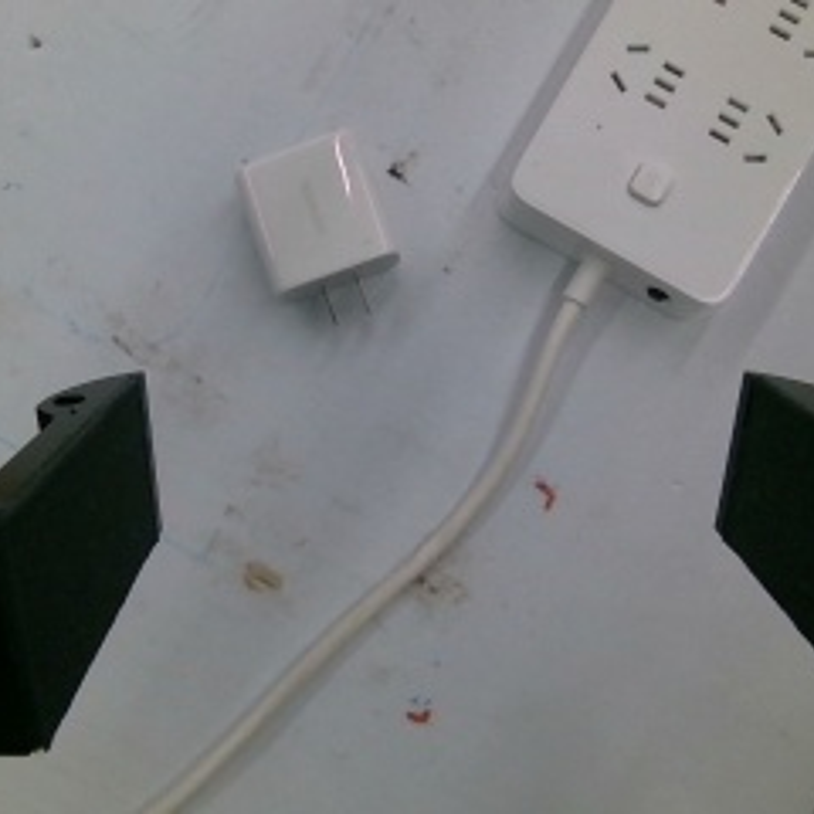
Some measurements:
Query: From this view, does the white charger block at [320, 232] appear narrower than 0.9in? Answer yes or no.
Result: no
Query: Compared with the white charger block at [320, 232], is the power strip on the right or the left in the picture?
Result: right
Query: If the white charger block at [320, 232] is your reference, is the power strip up or down in this image?
Result: up
